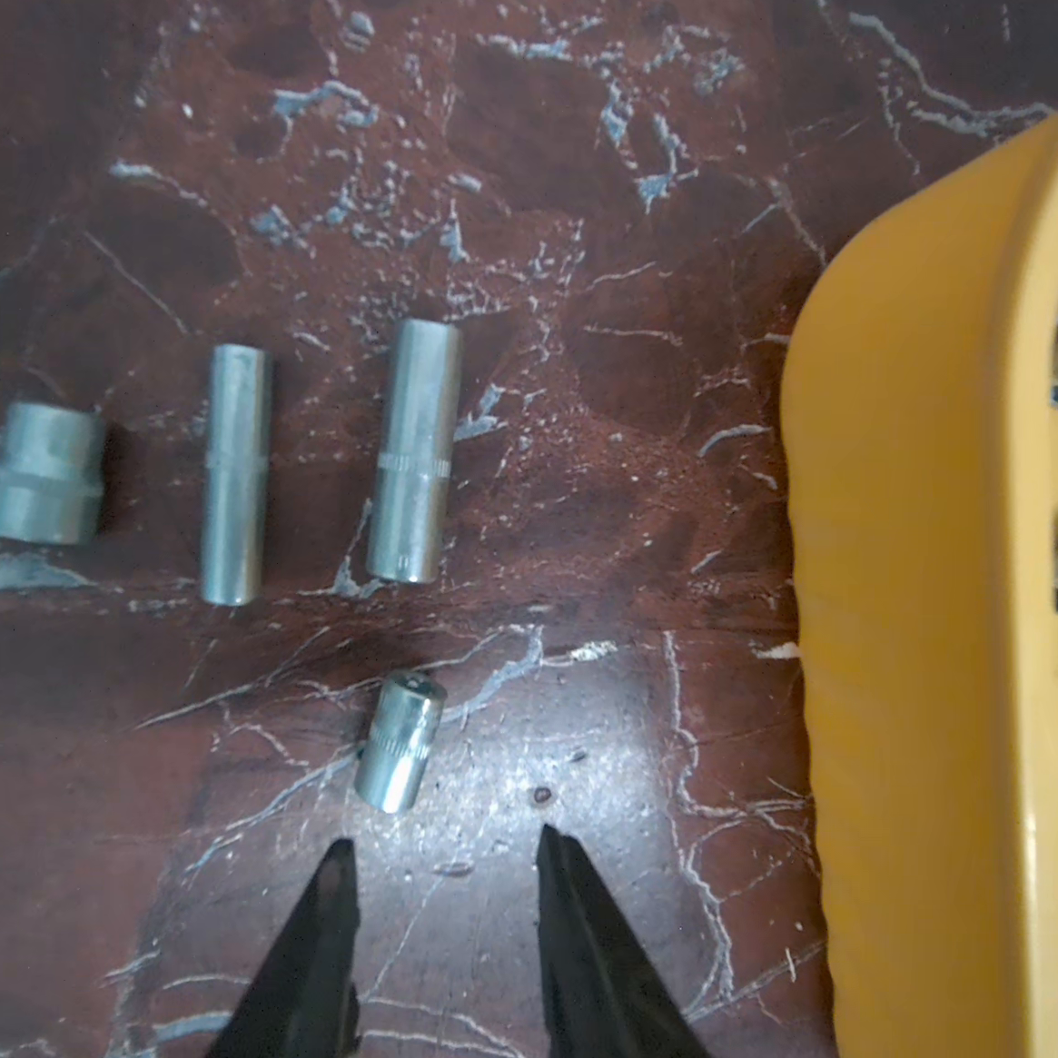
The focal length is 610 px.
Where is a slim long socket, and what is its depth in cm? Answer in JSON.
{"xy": [238, 426], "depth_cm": 11.7}
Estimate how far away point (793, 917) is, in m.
0.16
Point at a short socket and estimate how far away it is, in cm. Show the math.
Position in the image: (44, 479)
Edges: (34, 542), (58, 408)
Size in pixels = √((58 − 34)² + (542 − 408)²) = 136 px
Real size ≈ 2.3 cm
Distance = focal length × real size / size in pixels = 610 × 2.3 / 136 = 10.3 cm
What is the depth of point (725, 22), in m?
0.13
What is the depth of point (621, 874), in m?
0.15
